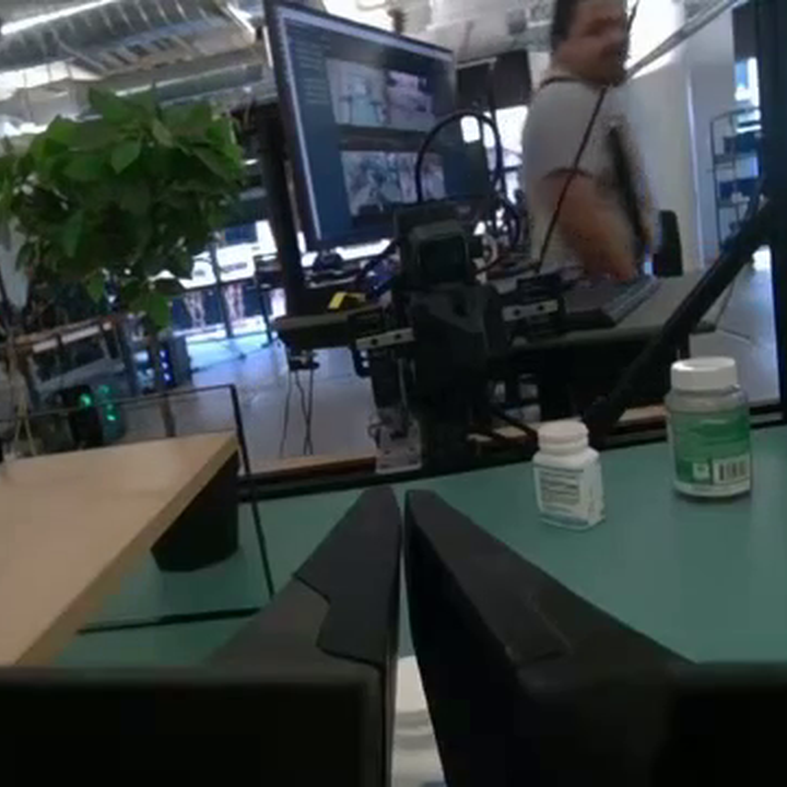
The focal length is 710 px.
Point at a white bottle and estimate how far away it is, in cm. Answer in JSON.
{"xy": [565, 460], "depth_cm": 58.3}
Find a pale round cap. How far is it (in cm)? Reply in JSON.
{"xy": [702, 374], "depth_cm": 57.9}
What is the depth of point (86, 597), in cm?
30.0
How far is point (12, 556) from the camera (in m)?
0.34
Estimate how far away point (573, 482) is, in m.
0.58
